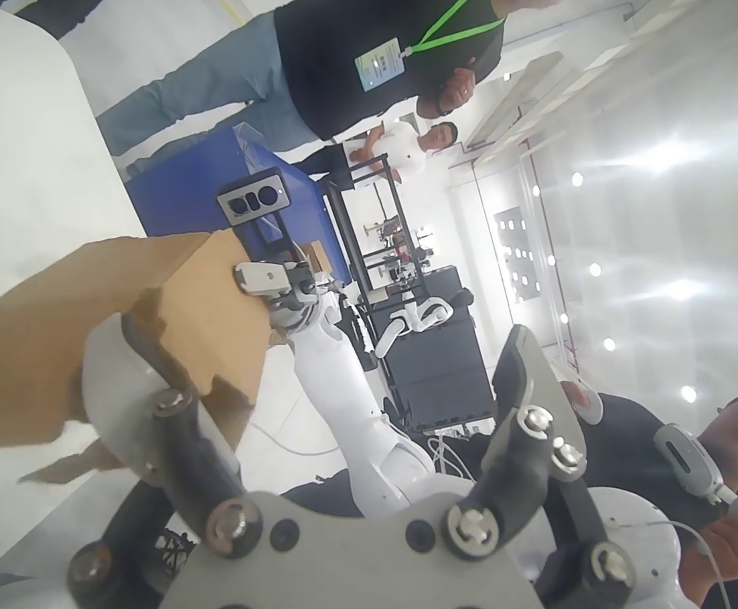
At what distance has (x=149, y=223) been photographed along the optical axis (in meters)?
0.655

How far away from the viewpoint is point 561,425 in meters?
0.085

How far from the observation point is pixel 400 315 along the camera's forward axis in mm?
3488

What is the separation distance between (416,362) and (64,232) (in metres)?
4.153

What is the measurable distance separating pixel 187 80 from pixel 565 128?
6.768m

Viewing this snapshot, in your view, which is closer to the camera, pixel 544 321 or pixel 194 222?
pixel 194 222

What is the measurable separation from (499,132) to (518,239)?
7.345ft

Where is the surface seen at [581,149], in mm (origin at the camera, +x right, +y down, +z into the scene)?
(3644, -2660, 5494)

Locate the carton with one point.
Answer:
(74,322)

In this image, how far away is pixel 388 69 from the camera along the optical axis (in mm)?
930

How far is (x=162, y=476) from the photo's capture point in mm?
67

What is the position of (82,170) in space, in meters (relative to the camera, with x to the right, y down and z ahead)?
(-0.413, -0.194, 0.426)

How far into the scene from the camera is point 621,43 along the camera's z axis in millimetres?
4321

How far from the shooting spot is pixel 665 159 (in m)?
4.200

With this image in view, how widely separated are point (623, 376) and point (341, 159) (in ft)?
19.493

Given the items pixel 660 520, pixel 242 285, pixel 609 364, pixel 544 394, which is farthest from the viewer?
pixel 609 364

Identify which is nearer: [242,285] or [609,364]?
[242,285]

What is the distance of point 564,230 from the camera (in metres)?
6.222
